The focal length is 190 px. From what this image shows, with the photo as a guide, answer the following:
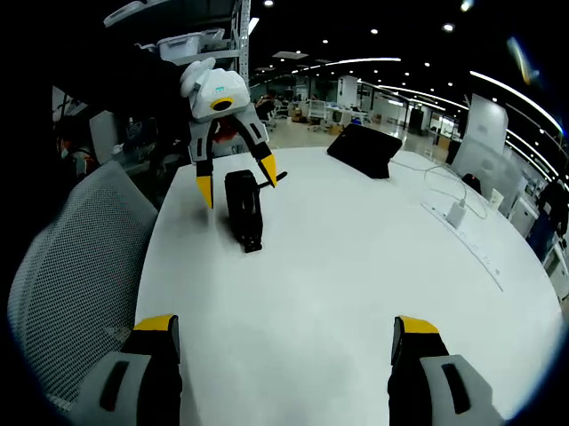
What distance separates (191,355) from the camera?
138mm

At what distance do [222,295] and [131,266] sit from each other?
18.1 cm

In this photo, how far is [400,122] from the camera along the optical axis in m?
4.317

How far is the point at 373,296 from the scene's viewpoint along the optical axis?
19.7 cm

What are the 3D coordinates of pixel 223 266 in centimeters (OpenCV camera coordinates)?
(-8.1, 5.4, 23.1)

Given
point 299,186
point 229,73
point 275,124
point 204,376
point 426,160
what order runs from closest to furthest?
1. point 204,376
2. point 229,73
3. point 299,186
4. point 426,160
5. point 275,124

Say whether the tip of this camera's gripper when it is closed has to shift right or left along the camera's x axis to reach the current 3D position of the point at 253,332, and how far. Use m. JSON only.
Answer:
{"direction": "left", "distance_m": 0.037}

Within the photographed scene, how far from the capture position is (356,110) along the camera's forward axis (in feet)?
12.850

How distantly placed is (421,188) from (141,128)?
2.587 meters

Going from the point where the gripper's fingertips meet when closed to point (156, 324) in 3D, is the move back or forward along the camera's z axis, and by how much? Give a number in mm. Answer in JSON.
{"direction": "back", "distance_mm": 51}

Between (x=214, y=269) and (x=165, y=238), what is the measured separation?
0.121 metres

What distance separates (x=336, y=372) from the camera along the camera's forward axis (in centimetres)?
13.2

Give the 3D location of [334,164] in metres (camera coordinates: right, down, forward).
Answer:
(0.139, -0.174, 0.506)

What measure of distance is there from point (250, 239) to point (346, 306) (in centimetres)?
15.2

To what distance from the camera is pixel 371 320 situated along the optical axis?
0.567ft

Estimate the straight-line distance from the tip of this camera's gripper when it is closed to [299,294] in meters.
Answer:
0.079

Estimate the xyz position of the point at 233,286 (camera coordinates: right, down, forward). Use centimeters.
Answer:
(-6.2, 7.2, 20.8)

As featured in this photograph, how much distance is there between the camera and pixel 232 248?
0.257 metres

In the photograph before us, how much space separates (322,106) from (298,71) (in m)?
2.090

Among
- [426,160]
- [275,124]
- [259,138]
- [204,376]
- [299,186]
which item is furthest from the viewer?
[275,124]

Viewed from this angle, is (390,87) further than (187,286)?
Yes

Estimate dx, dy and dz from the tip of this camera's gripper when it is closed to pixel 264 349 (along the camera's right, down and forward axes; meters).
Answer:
(-0.025, 0.058, 0.027)

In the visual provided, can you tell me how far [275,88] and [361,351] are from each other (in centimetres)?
629.9

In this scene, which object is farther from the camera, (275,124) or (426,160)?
(275,124)

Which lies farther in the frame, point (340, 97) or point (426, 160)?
point (340, 97)

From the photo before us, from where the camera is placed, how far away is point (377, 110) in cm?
442.5

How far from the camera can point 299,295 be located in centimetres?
20.2
